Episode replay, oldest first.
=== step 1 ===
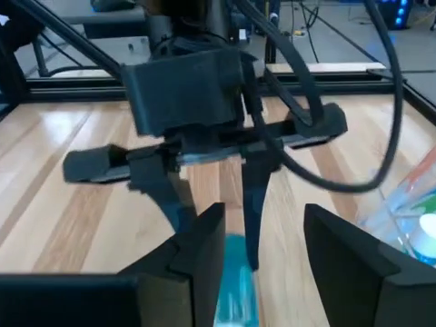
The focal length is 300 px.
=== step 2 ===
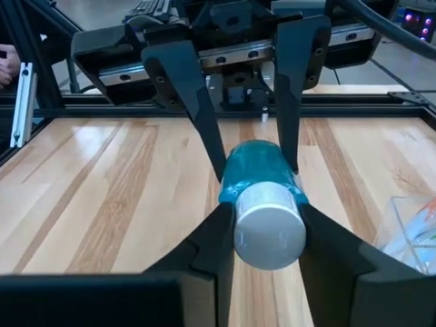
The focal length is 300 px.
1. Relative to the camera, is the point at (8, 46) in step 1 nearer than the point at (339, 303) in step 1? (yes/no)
No.
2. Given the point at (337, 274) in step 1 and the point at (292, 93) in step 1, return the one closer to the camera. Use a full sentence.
Of the point at (337, 274) in step 1 and the point at (292, 93) in step 1, the shallower in depth is the point at (337, 274) in step 1.
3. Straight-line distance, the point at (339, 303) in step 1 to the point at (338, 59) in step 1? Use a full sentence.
Between the point at (339, 303) in step 1 and the point at (338, 59) in step 1, the distance is 357.3 centimetres.
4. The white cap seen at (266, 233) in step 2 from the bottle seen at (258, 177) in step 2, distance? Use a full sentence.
The 3D distance between the white cap seen at (266, 233) in step 2 and the bottle seen at (258, 177) in step 2 comes to 2.7 centimetres.
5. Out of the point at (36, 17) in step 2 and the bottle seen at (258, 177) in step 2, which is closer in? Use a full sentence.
For the point at (36, 17) in step 2 versus the bottle seen at (258, 177) in step 2, closer to the camera is the bottle seen at (258, 177) in step 2.
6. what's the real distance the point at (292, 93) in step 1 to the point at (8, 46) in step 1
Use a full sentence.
A straight line from the point at (292, 93) in step 1 to the point at (8, 46) in step 1 would be 50.4 centimetres long.
